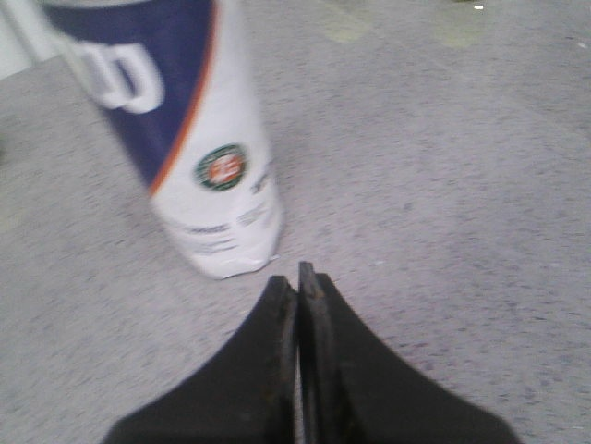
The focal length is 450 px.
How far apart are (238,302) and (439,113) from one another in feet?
0.76

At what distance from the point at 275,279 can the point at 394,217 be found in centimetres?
21.8

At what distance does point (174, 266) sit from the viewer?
313mm

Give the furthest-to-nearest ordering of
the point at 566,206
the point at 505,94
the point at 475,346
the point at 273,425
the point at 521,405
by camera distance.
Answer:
1. the point at 505,94
2. the point at 566,206
3. the point at 475,346
4. the point at 521,405
5. the point at 273,425

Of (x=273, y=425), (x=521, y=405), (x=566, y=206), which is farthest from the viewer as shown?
(x=566, y=206)

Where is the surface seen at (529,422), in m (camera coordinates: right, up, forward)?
(0.120, -0.113, 0.234)

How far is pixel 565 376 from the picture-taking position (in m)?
0.25

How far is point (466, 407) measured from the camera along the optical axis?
0.06m

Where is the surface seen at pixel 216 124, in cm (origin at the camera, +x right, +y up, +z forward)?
(-3.4, 3.3, 19.3)

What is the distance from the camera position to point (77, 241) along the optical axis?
33.4cm

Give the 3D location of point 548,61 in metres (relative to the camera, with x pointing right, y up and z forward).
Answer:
(0.228, 0.127, 0.415)

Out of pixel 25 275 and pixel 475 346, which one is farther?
pixel 25 275

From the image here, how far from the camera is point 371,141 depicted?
372 mm

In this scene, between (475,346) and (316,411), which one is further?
(475,346)

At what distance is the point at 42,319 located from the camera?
0.975 ft

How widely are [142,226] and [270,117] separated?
0.473ft

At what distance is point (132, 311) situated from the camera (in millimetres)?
295

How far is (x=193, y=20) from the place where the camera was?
15.7 centimetres

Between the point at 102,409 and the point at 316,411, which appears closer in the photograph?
the point at 316,411

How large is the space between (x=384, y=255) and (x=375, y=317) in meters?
0.04

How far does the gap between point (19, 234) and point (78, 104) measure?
152 mm

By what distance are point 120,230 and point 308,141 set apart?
0.535ft

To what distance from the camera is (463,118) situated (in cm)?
37.8
